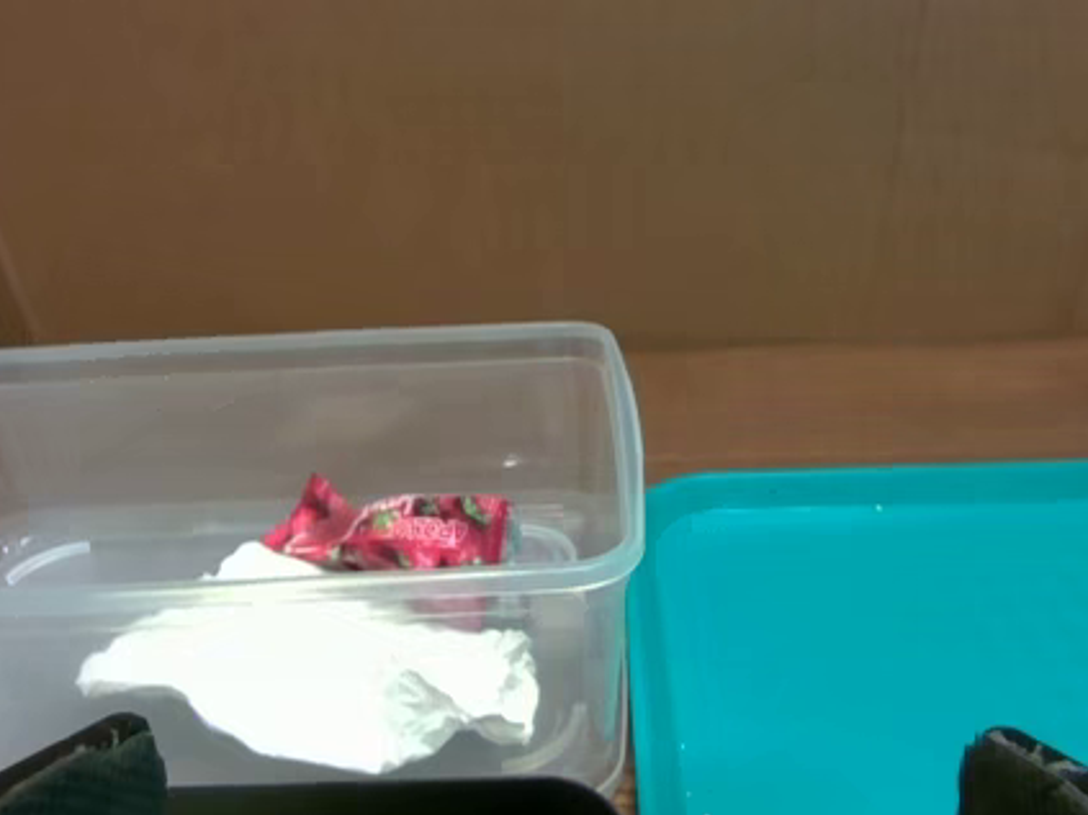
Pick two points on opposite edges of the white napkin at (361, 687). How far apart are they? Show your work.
Physical size ≈ 14.5 cm
Opposite edges: (112, 644), (533, 717)
Apparent size = √((533 - 112)² + (717 - 644)²) = 427 px
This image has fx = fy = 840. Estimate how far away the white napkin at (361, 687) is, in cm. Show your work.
Distance from the camera = focal length · physical size / apparent size = 840 · 14.5 / 427 = 28.5 cm
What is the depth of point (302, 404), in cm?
39.5
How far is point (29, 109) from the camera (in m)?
0.543
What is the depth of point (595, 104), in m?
0.530
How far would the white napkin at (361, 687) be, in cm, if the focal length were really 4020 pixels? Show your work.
Distance from the camera = focal length · physical size / apparent size = 4020 · 14.5 / 427 = 136.5 cm
